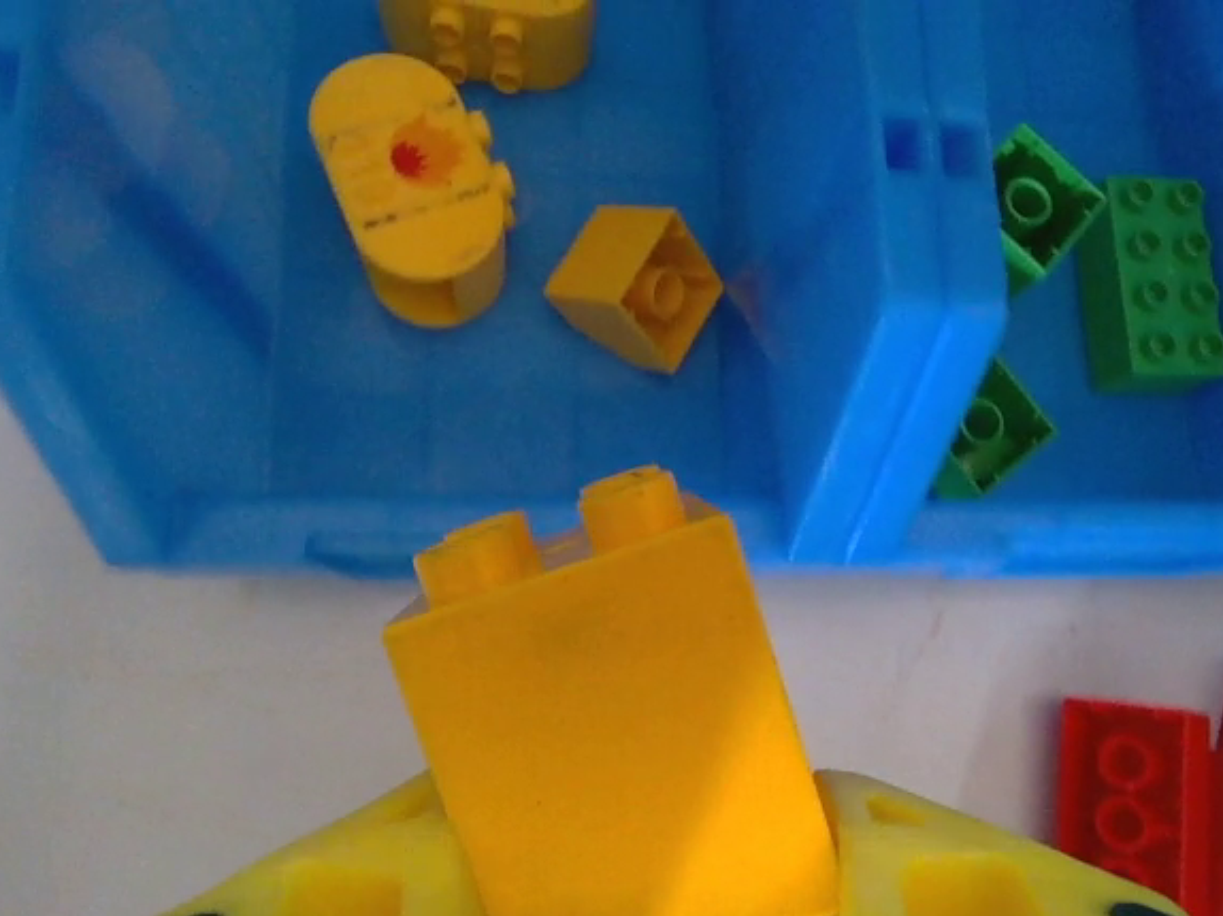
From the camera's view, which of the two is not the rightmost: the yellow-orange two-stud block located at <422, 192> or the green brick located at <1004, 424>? The yellow-orange two-stud block.
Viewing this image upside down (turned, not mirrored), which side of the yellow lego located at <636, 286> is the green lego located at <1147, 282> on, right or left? Left.
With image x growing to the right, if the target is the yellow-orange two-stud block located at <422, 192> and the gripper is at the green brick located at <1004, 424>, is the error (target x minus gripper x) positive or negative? Negative.
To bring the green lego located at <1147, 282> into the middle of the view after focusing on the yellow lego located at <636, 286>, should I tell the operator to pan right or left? Right.
